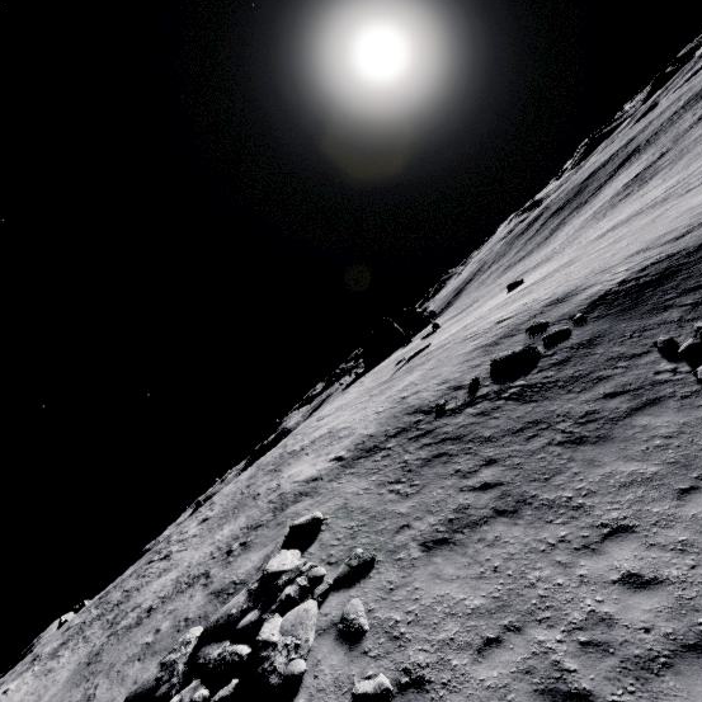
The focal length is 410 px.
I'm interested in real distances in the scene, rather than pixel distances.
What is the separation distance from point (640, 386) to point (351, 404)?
2571 cm

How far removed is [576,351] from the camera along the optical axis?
1423 centimetres

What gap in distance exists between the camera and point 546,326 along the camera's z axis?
58.8 feet

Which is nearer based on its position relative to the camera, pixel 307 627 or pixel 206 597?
pixel 307 627

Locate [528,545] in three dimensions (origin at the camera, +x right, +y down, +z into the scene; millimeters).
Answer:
(3387, 3698, 7858)

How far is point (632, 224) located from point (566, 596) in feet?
99.8

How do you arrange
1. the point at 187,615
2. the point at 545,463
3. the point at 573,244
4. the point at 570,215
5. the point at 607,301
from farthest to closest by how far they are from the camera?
the point at 570,215 → the point at 573,244 → the point at 607,301 → the point at 187,615 → the point at 545,463

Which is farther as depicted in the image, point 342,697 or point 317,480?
point 317,480

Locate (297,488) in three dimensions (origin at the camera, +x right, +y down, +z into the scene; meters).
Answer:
(-2.40, 6.14, 18.44)

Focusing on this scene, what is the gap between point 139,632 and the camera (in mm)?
14251

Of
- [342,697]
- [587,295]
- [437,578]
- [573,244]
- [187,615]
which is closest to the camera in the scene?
[342,697]

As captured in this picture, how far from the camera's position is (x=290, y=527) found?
1344cm

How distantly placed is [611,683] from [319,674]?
4910mm

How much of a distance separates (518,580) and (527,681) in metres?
1.72

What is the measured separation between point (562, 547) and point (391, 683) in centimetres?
370

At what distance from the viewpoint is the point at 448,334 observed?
37991mm

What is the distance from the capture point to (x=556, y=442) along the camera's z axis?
10270 mm

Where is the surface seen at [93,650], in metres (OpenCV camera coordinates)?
(-10.15, 11.78, 16.44)

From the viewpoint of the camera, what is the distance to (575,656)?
223 inches

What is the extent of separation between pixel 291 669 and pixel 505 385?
11111 millimetres

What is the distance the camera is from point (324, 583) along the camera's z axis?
9.94 meters

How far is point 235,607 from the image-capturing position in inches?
408

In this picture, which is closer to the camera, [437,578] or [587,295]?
[437,578]
